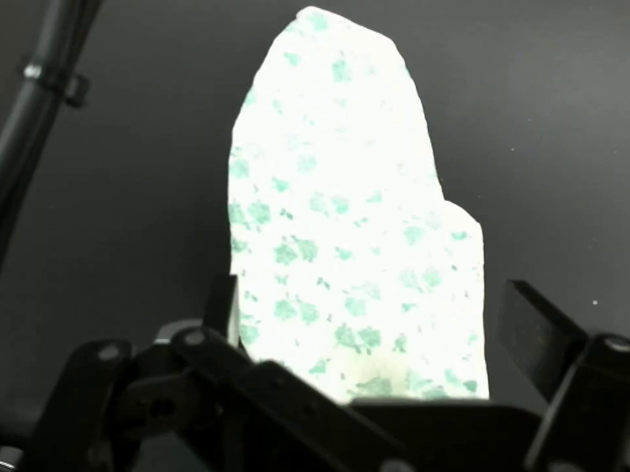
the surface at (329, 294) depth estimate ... 11 in
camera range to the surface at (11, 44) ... 11 in
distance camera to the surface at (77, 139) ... 12 in
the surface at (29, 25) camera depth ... 11 in
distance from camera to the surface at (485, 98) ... 11 in
